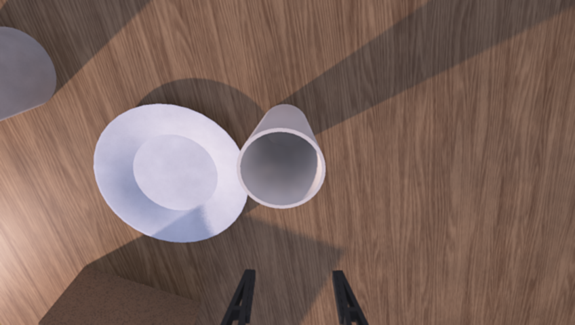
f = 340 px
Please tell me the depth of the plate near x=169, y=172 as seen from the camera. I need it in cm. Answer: Roughly 39.9 cm
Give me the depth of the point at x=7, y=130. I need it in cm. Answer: Roughly 38.6 cm
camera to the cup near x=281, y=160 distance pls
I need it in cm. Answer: Roughly 35.5 cm
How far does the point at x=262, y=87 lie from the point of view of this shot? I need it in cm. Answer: Roughly 36.0 cm
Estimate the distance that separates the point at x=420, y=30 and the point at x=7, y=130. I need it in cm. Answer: Roughly 45.6 cm
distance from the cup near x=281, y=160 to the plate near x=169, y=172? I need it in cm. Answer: Roughly 13.8 cm
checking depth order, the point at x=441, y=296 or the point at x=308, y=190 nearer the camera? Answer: The point at x=308, y=190
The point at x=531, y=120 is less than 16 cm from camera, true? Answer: No
